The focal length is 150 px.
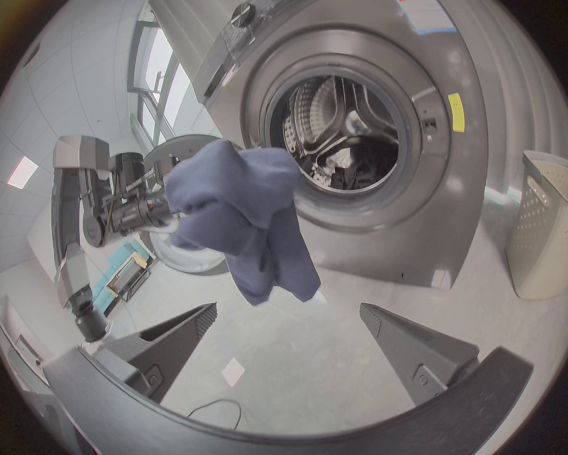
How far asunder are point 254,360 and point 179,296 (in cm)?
94.9

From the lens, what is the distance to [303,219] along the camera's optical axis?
481 millimetres

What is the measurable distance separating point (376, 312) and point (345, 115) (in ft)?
1.856

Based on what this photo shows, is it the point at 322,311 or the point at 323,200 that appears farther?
the point at 322,311

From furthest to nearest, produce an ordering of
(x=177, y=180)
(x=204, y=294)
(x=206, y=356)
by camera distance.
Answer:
(x=204, y=294)
(x=206, y=356)
(x=177, y=180)

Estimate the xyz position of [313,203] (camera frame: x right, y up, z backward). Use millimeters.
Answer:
(78, 66, -412)

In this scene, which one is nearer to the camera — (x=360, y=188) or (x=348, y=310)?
(x=360, y=188)

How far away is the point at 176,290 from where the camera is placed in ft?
3.704

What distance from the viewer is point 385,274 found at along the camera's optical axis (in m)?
0.418

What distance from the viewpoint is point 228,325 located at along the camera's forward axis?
24.05 inches

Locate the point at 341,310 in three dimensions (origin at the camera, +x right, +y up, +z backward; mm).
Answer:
(193, -281, -459)

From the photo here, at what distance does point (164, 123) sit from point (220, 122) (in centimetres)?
242.3

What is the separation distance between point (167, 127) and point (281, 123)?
8.395 ft

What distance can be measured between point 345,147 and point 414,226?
0.388 meters

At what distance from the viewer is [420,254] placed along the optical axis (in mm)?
293

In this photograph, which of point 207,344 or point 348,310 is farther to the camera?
point 207,344

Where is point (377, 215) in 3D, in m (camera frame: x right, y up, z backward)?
(0.211, 0.027, -0.315)

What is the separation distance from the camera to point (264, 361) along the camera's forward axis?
0.417 meters

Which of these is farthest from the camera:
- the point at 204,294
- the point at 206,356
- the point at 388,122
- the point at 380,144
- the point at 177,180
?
the point at 204,294

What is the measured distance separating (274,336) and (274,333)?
0.038ft

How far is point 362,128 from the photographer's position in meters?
0.425

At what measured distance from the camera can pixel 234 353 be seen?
479 millimetres

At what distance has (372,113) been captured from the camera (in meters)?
0.370
